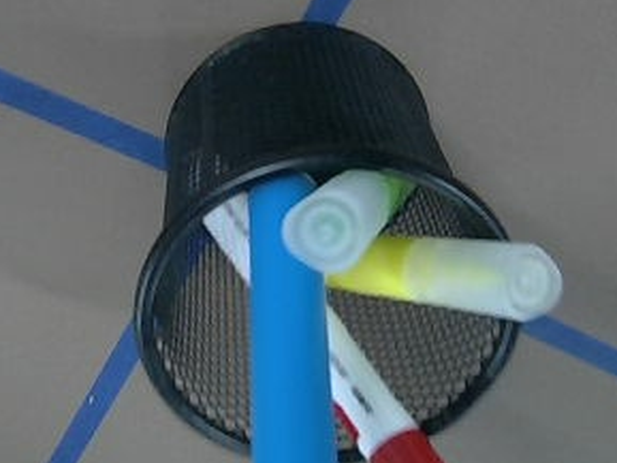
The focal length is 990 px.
From the lens, the spot at pixel <430, 105> is about 32.4 cm away.
When the spot at pixel <607, 419> and the spot at pixel <285, 11> are compared by distance to the camera, the closer is the spot at pixel <285, 11>.
The photo places the spot at pixel <338, 129> at a depth of 24.5 cm.
Comparing the spot at pixel <509, 13> and the spot at pixel <265, 169>, the smaller distance from the camera belongs to the spot at pixel <265, 169>.
The distance separating the spot at pixel <607, 419> and the spot at pixel <285, 11> is roughly 21.4 cm.
